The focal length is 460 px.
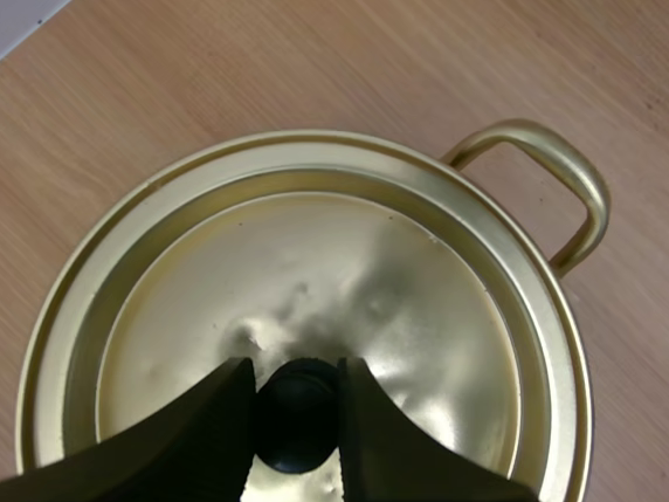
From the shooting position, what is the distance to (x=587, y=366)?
5.58 inches

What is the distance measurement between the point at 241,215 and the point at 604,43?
0.216 m

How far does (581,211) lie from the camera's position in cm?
22.4

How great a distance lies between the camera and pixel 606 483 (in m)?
0.207

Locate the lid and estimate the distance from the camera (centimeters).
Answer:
(349,274), 14.4 centimeters

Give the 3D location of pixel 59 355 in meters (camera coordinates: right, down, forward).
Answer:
(-0.082, 0.031, 0.135)

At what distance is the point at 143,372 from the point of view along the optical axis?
0.472ft

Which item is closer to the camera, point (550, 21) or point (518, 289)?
point (518, 289)

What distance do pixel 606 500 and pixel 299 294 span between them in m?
0.181

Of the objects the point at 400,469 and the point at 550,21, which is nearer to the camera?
the point at 400,469

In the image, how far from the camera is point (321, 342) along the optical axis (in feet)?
0.471

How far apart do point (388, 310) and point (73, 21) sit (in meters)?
0.224

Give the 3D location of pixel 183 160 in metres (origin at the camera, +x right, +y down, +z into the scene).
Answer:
(-0.047, -0.028, 0.142)

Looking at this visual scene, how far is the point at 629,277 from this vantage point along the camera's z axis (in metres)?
0.220

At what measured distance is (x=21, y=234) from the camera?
0.729 ft

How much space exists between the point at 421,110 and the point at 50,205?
189 millimetres

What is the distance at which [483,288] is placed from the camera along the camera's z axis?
0.148 meters

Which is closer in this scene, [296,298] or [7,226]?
[296,298]
